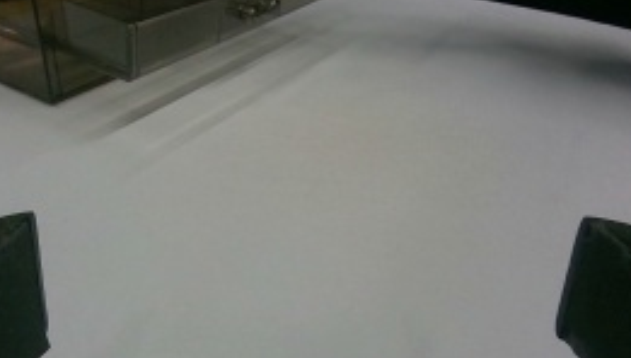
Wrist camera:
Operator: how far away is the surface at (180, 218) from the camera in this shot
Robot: Close to 9.3 inches.
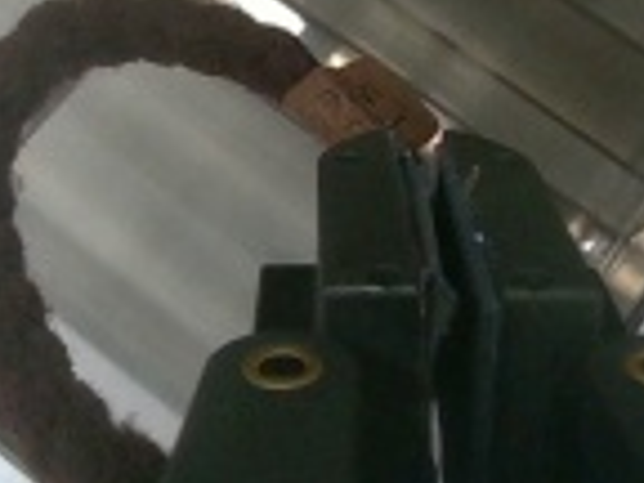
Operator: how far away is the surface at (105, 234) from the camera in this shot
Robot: Close to 6.4 inches.
